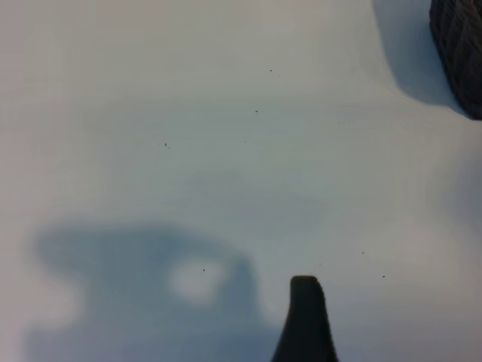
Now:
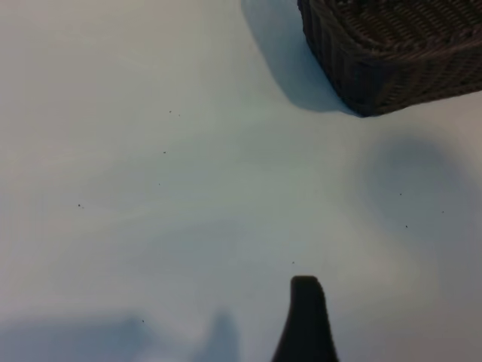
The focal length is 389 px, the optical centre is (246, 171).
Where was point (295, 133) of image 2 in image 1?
[395, 123]
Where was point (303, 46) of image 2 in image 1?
[424, 30]
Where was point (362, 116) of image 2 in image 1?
[473, 118]
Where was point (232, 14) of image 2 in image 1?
out of view
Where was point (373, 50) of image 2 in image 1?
out of view
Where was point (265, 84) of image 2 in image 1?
[373, 64]
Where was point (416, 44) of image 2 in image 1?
out of view
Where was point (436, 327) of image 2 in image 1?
out of view
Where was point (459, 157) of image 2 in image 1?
out of view
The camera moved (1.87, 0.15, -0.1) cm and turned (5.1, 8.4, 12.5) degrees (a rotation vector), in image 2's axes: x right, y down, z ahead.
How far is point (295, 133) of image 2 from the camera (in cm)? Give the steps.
Same point in image 1: (395, 123)
Lens distortion: small
Without the rotation = (395, 123) rotated by (-5.1, -8.4, -12.5) degrees = (323, 135)
Parallax in x = 323 - 295 = 28 px
Pixels from centre = 323 - 246 = 77 px
Depth = (focal length · move right - pixels from centre · move ahead) / parallax = (389 · 1.87 - 77 · (-0.1)) / 28 = (727.43 - (-7.7)) / 28 = 735.13 / 28 = 26.3 cm
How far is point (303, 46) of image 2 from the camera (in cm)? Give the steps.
Same point in image 1: (424, 30)
Lens distortion: small
Without the rotation = (424, 30) rotated by (-5.1, -8.4, -12.5) degrees = (327, 47)
Parallax in x = 327 - 303 = 24 px
Pixels from centre = 327 - 246 = 81 px
Depth = (focal length · move right - pixels from centre · move ahead) / parallax = (389 · 1.87 - 81 · (-0.1)) / 24 = (727.43 - (-8.1)) / 24 = 735.53 / 24 = 30.6 cm
